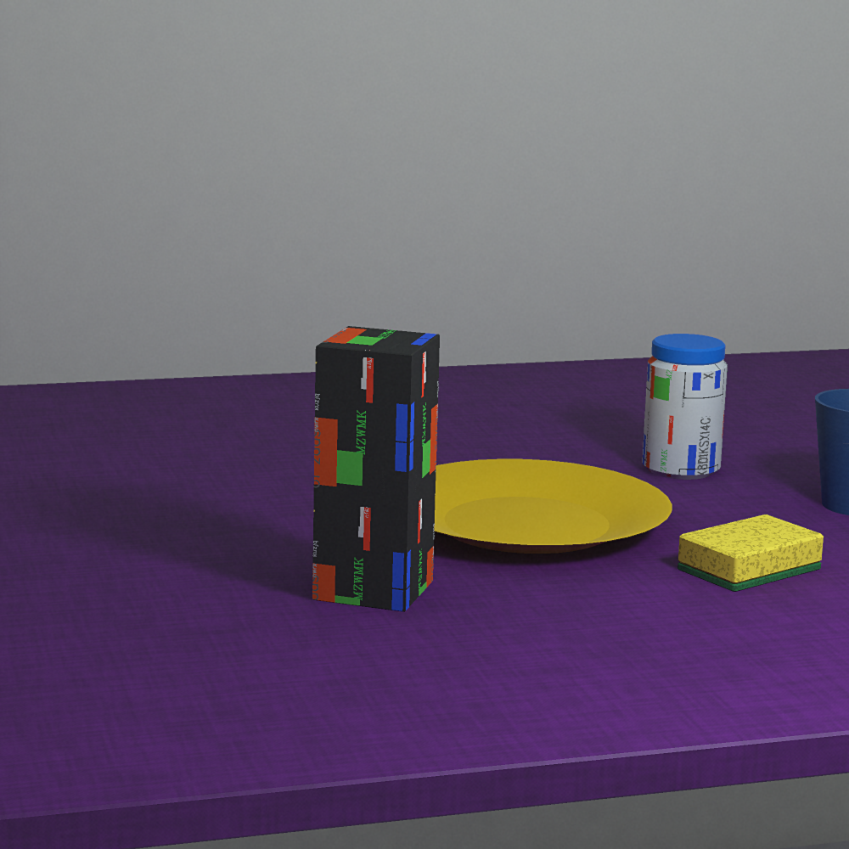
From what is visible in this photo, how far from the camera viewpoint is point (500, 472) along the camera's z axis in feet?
5.933

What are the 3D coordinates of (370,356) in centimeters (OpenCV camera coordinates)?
(-3.8, -4.9, 147.1)

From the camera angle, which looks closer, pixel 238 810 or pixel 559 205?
pixel 238 810

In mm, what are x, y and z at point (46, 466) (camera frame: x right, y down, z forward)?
(-338, 38, 1847)

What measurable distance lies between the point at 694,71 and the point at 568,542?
2.537ft

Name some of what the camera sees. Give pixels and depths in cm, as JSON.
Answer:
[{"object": "sponge", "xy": [750, 552], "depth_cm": 157.5}, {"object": "jar", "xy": [684, 406], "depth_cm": 183.6}]

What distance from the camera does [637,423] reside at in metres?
2.044

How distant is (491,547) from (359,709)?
33.1cm

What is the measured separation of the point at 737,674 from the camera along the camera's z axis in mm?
1413

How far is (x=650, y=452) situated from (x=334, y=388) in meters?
0.468

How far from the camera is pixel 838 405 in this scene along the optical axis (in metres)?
1.808

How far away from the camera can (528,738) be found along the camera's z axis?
1.301 m

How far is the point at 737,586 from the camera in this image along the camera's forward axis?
1573mm

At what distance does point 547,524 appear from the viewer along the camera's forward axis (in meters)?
1.710

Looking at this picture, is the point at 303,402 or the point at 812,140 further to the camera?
the point at 812,140

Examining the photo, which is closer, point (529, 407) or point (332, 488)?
point (332, 488)

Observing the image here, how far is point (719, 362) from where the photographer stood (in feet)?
6.053

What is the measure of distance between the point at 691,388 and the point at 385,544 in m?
0.438
